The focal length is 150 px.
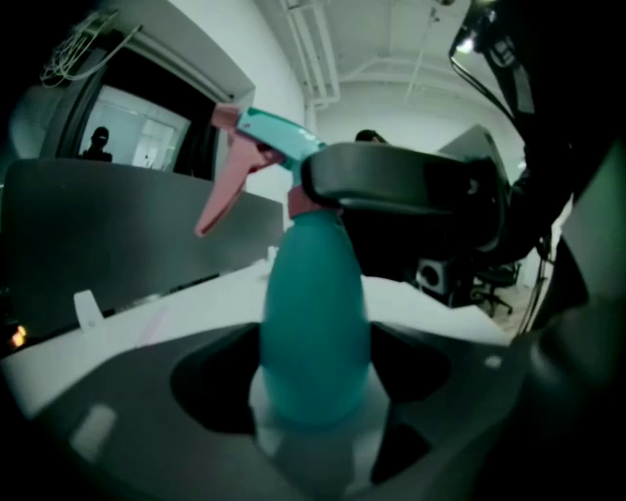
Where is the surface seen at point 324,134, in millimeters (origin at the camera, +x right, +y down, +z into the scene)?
(138, -1643, 1767)

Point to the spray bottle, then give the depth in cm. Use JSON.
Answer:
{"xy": [316, 322], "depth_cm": 5.8}

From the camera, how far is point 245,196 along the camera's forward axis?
1.387ft

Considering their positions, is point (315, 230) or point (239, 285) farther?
point (239, 285)

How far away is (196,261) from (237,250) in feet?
0.443

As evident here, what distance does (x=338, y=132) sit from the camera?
1.718m

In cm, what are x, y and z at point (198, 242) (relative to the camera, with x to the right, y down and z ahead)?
(-26.8, -1.9, 28.8)

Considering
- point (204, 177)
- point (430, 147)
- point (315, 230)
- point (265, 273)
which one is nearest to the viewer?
point (315, 230)

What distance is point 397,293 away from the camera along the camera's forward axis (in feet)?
0.886

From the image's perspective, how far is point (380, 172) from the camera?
0.052m

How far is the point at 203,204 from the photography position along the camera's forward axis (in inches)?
11.51

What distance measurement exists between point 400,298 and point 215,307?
32.9cm

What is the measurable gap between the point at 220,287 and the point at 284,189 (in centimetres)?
95.7

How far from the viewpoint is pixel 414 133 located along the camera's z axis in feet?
4.699

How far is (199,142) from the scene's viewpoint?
617mm

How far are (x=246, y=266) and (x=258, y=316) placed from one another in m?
0.300

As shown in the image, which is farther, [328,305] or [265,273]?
[265,273]

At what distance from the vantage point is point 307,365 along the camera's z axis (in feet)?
0.183
